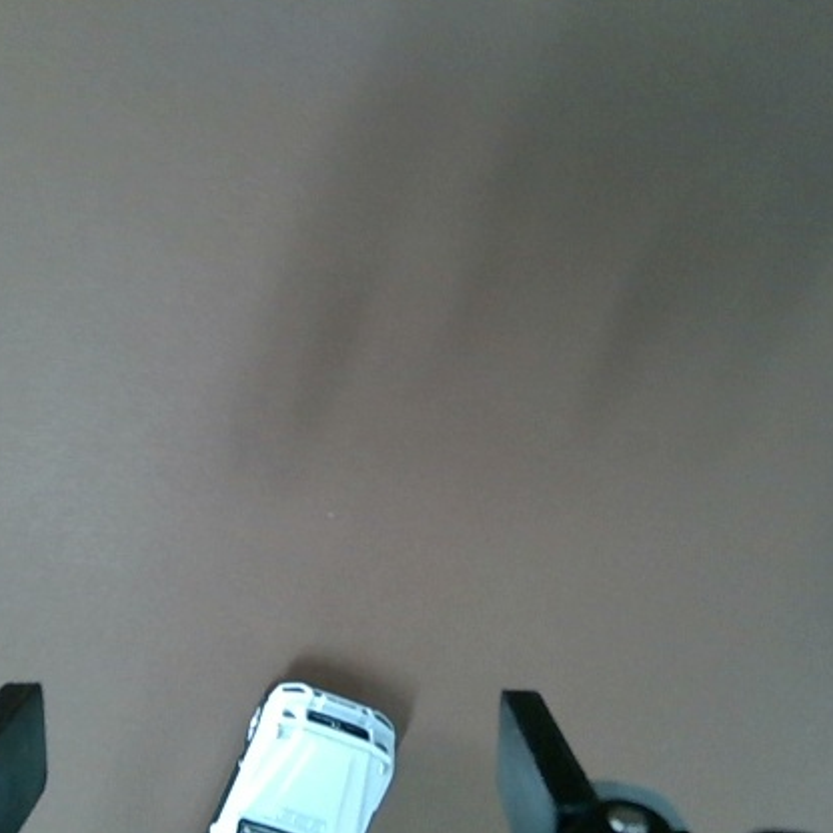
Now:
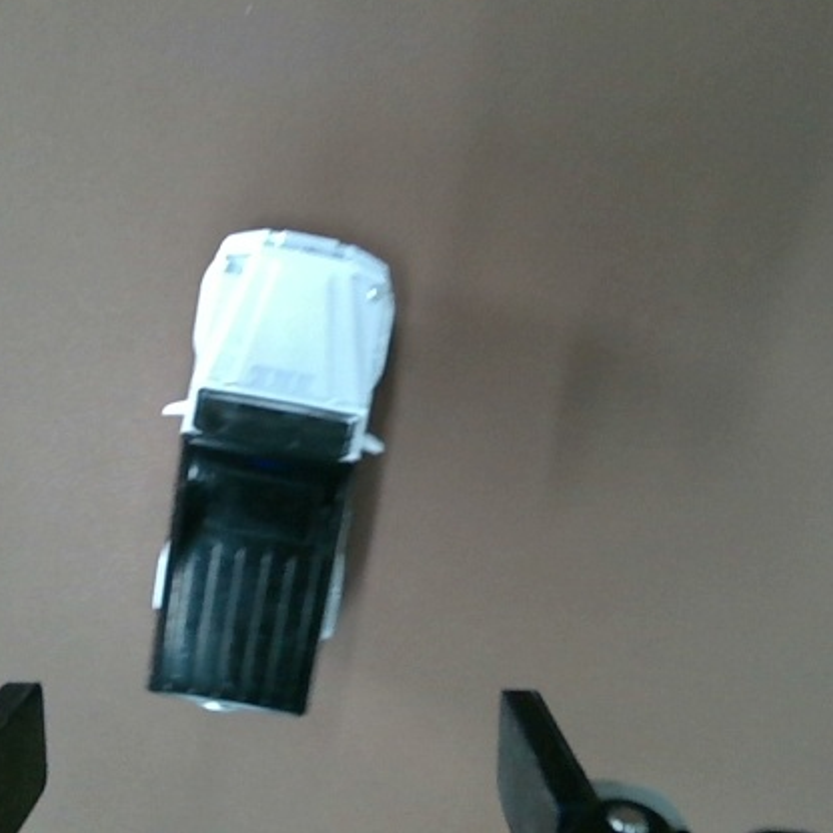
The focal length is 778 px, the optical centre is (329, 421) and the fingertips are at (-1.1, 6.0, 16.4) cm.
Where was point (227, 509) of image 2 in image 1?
out of view
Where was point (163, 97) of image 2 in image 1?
[251, 564]
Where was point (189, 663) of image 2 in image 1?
out of view
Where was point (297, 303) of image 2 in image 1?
[323, 771]
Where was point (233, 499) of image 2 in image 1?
out of view
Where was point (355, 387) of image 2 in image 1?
[354, 832]
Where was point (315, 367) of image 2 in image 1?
[327, 816]
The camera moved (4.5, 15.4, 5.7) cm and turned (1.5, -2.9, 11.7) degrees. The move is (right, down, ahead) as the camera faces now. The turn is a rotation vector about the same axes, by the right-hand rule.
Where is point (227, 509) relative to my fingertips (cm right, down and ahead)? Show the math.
In image 1: out of view, so can't triangulate
Depth by eye ≈ 20.4 cm
Right of the camera = (x - centre x) · depth / focal length = (227 - 329) · 20.4 / 778 = -2.7 cm
Down from the camera = (y - centre y) · depth / focal length = (509 - 421) · 20.4 / 778 = 2.3 cm
From the fingertips = (right, down, depth) - fingertips = (-2.7, 2.3, 20.4) - (-1.1, 6.0, 16.4) = (-1.6, -3.7, 4.0) cm
If I closed now, would that point be between the fingertips? no
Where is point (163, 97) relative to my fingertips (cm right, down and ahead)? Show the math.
In image 1: (251, 564)
Lens distortion: small
With the camera's turn undone = (251, 564) rotated by (-1.5, 2.9, -11.7) degrees = (323, 593)
Parallax in y = 593 - 97 = 496 px
Pixels from centre = 593 - 421 = 172 px
Depth = (focal length · move down - pixels from centre · move ahead) / parallax = (778 · 15.4 - 172 · 5.7) / 496 = (11981.2 - 980.4) / 496 = 11000.8 / 496 = 22.2 cm
Right of the camera = (x - centre x) · depth / focal length = (163 - 329) · 22.2 / 778 = -4.7 cm
Down from the camera = (y - centre y) · depth / focal length = (97 - 421) · 22.2 / 778 = -9.2 cm
From the fingertips = (right, down, depth) - fingertips = (-4.7, -9.2, 22.2) - (-1.1, 6.0, 16.4) = (-3.6, -15.2, 5.8) cm
If I closed now, would that point be between the fingertips? no
